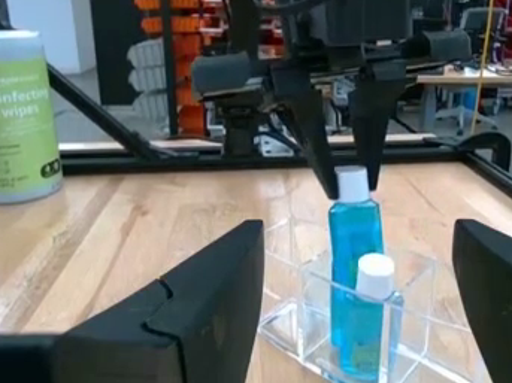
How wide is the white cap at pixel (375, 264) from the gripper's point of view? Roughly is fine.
approx. 2 centimetres
